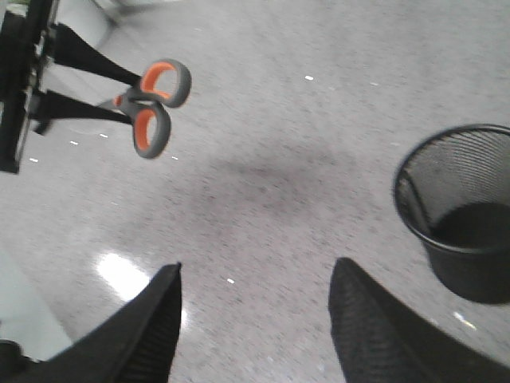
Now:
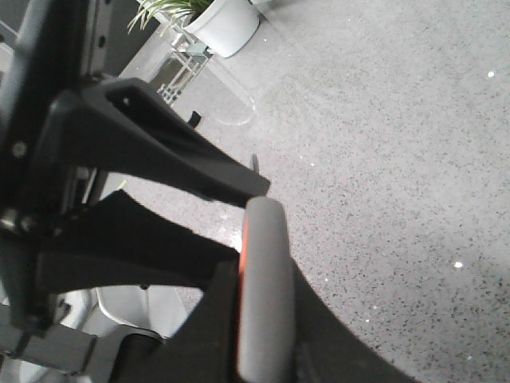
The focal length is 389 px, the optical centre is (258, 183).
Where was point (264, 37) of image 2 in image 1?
[116, 40]
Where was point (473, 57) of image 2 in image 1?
[297, 65]
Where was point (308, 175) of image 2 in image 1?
[173, 167]
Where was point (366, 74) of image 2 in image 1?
[216, 78]
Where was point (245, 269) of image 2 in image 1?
moved
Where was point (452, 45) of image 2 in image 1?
[281, 54]
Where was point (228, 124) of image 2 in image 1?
[83, 126]
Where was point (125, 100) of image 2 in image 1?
moved
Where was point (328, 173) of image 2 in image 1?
[190, 164]
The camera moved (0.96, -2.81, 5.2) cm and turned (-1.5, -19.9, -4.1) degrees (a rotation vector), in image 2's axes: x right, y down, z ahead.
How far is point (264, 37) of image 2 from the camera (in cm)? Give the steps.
In image 1: (116, 40)
Lens distortion: small
Without the rotation = (116, 40) rotated by (1.5, 19.9, 4.1) degrees = (266, 32)
Shift in y = 32 - 37 = -5 px, too small to triangulate
Depth: about 95.0 cm
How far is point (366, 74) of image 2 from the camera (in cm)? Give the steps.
In image 1: (216, 78)
Lens distortion: small
Without the rotation = (216, 78) rotated by (1.5, 19.9, 4.1) degrees = (362, 66)
Shift in y = 66 - 74 = -8 px, too small to triangulate
Depth: about 56.0 cm
